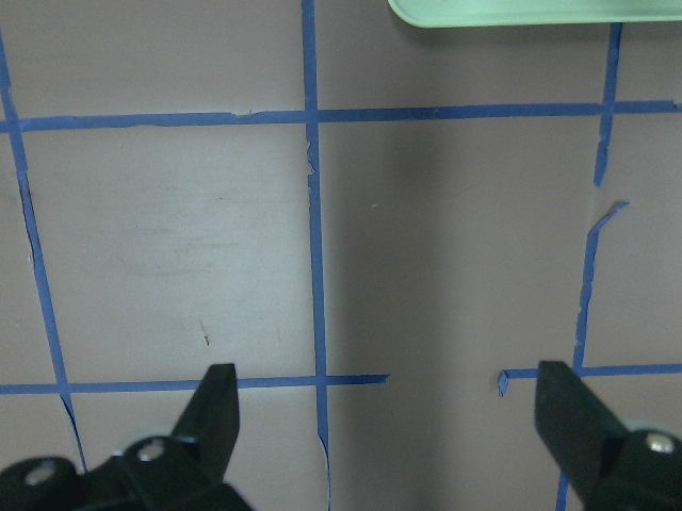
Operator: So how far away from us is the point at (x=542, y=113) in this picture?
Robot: Depth: 0.40 metres.
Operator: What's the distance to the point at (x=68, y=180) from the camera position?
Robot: About 0.41 metres.
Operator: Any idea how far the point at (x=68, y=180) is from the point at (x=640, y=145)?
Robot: I get 0.47 metres.
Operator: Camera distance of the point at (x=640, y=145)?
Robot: The depth is 0.41 metres.
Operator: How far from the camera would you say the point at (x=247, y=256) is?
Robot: It's 0.43 metres away.
